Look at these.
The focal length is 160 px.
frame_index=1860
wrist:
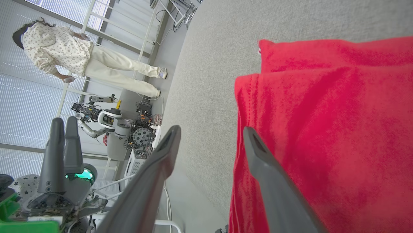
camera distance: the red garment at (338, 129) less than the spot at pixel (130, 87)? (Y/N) Y
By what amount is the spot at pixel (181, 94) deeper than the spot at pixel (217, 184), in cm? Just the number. 17.1
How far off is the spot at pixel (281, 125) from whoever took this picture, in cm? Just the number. 12.7
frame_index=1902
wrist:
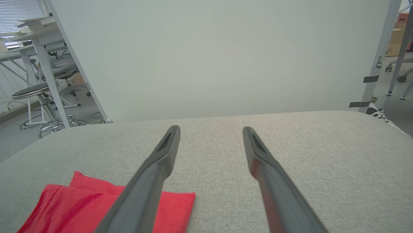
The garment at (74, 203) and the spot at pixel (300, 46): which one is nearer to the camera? garment at (74, 203)
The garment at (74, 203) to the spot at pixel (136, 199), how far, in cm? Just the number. 24.6
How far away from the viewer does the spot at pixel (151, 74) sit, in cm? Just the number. 68.9
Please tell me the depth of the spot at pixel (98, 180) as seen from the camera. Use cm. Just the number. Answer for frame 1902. 26.9
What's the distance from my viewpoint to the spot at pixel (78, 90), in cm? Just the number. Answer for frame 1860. 229.0
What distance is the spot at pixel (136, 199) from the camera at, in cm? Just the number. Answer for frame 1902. 6.1
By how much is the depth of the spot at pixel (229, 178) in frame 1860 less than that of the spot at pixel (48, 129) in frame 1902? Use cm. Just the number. 115.9
